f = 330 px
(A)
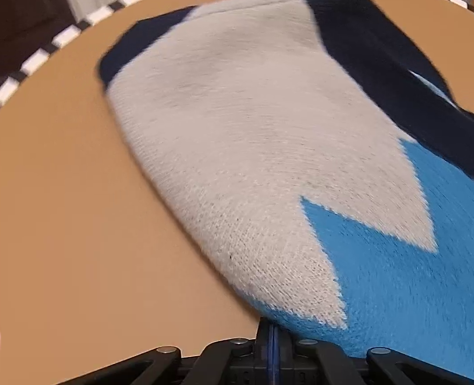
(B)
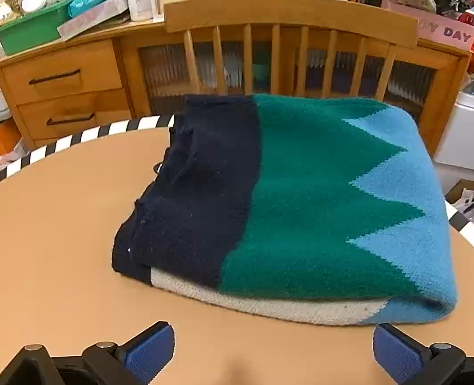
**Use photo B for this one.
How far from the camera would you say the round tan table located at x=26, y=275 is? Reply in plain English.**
Close to 11.8 inches.

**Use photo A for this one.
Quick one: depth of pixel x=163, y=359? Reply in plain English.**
The camera is 3.5 inches from pixel x=163, y=359.

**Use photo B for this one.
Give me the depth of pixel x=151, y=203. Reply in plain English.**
It's 11.2 inches away.

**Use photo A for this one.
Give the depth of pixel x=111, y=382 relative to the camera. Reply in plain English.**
Somewhere near 3.1 inches.

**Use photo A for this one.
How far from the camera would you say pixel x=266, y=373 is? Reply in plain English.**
3.7 inches or so.

